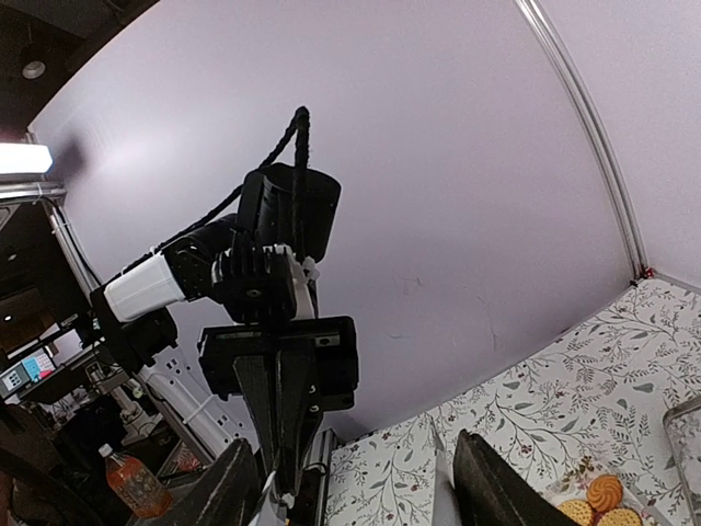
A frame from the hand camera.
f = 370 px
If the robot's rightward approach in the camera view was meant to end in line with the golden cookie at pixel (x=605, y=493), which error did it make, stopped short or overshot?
stopped short
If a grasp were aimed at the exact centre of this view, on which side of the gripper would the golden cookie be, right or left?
right
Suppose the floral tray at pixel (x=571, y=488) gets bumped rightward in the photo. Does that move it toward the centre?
no
